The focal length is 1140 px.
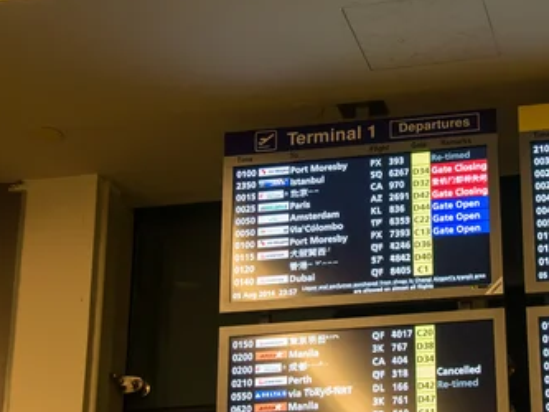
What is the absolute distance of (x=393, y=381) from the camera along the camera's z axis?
3274mm

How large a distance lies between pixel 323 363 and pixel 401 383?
241 mm

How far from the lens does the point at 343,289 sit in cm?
341

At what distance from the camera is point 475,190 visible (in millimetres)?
3399

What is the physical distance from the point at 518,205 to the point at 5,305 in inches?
73.1

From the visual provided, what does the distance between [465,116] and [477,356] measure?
76cm

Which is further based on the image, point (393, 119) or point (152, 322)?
point (152, 322)

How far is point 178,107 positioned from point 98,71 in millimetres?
314

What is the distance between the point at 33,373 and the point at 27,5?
134 cm

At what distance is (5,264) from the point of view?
4171 mm

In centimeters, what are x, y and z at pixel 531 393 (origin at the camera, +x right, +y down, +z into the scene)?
(72, 53, 315)

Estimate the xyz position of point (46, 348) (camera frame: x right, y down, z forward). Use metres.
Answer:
(-0.78, 0.49, 3.98)

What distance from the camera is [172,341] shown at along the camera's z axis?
4250 mm

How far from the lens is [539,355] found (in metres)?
3.18

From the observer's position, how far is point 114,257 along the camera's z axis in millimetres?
4202

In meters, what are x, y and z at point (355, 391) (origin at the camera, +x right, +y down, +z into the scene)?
(0.23, 0.54, 3.29)

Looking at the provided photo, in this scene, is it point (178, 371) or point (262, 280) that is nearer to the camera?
point (262, 280)

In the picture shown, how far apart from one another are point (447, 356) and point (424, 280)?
241mm

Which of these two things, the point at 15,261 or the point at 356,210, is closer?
the point at 356,210

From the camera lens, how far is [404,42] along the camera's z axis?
3.36m

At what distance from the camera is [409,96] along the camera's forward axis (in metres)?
3.67
